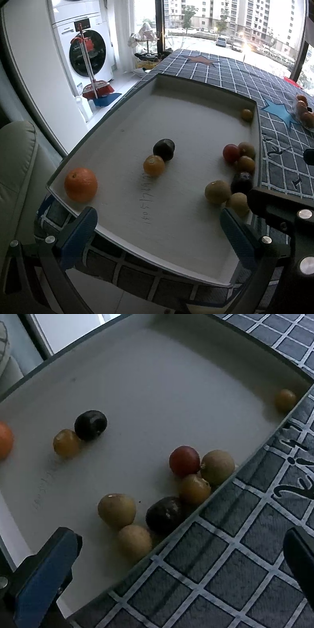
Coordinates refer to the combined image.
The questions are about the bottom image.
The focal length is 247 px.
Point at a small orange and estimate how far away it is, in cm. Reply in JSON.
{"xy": [67, 443], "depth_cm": 18.3}
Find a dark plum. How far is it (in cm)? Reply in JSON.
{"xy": [91, 424], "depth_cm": 18.8}
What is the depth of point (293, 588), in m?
0.155
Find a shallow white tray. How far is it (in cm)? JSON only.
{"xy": [170, 375], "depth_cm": 23.6}
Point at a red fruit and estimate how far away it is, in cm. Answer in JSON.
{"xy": [185, 460], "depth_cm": 17.6}
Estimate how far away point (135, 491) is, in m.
0.187
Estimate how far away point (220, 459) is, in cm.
17.2
